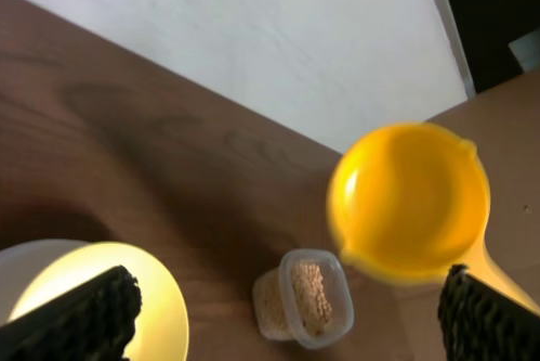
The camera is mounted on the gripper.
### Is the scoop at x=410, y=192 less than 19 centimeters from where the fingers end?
Yes

